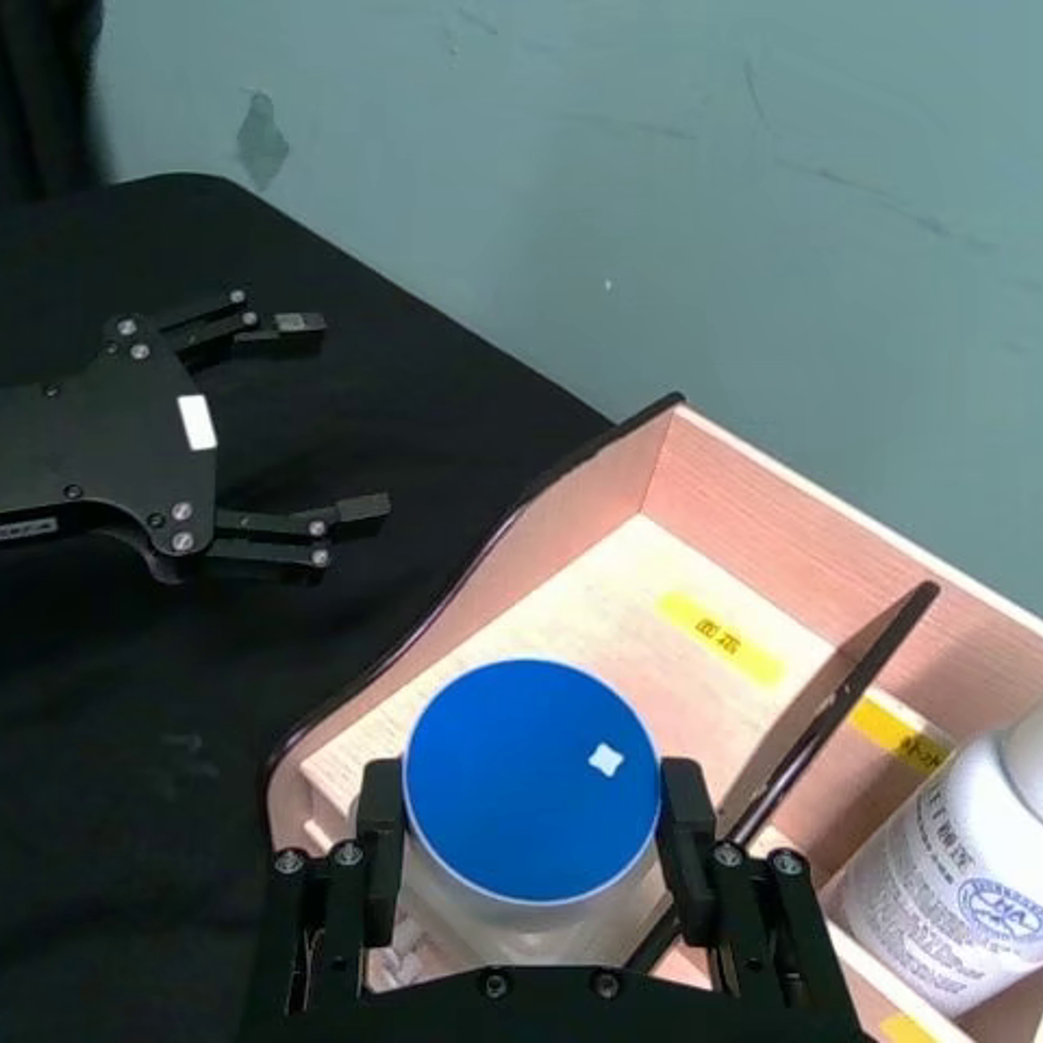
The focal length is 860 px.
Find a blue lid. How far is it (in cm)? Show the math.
Position in the image: (533, 794)
Opposite edges: (405, 782), (657, 782)
Apparent span = 657 - 405 = 252 px
Physical span ~ 4.7 cm
Depth = focal length * physical span / apparent span = 860 * 4.7 / 252 = 16.0 cm
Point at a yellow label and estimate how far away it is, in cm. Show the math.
Position in the image: (711, 631)
Opposite edges: (661, 598), (780, 677)
Apparent span = sqrt((780 - 661)**2 + (677 - 598)**2) = 143 px
Physical span ~ 5.0 cm
Depth = focal length * physical span / apparent span = 860 * 5.0 / 143 = 30.1 cm
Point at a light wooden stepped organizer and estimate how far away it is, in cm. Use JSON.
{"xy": [683, 570], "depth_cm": 32.9}
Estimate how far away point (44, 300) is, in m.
0.55
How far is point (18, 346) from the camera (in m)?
0.51
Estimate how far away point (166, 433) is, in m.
0.27
